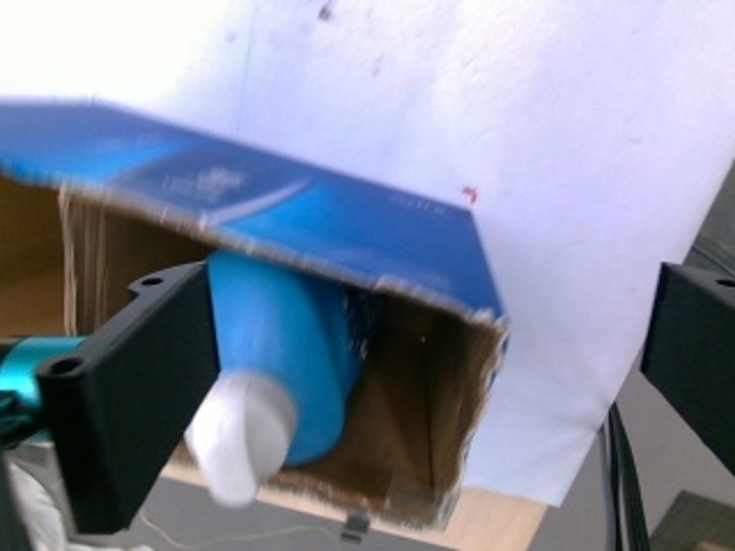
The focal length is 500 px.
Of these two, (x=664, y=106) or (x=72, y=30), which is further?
(x=72, y=30)

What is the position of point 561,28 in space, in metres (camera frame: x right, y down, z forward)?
(0.109, -0.139, 0.275)

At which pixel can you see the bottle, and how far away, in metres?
(283,345), 0.170 metres

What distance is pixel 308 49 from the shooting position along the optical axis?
0.29 metres

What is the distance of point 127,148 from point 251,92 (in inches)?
4.04

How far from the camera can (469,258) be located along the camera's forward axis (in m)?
0.22

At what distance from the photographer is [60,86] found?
0.32 m

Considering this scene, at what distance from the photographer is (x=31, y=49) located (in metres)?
0.31

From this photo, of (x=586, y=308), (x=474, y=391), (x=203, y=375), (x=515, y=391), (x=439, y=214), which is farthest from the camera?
(x=515, y=391)

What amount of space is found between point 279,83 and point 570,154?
0.18 m

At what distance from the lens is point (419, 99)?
29.6cm

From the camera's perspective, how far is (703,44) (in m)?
0.27

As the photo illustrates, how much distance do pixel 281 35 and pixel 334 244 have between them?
175mm

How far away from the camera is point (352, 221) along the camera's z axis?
216 millimetres

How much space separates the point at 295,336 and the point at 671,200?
25.7cm

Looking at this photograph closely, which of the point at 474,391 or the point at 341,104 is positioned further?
the point at 341,104

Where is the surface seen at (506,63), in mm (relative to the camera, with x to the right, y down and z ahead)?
(80, -123, 284)

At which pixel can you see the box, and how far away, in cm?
(359, 230), 20.6 cm

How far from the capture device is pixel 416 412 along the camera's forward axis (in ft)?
0.83
